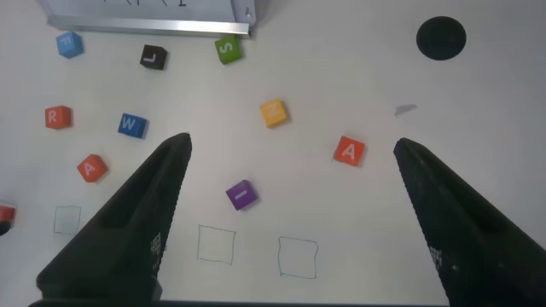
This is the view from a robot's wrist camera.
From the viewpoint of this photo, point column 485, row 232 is 7.5cm away.
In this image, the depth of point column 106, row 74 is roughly 42.4cm.
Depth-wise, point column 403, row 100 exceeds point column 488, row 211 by 27.6cm.
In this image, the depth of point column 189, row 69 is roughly 40.3cm.
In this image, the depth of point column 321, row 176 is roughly 36.1cm.
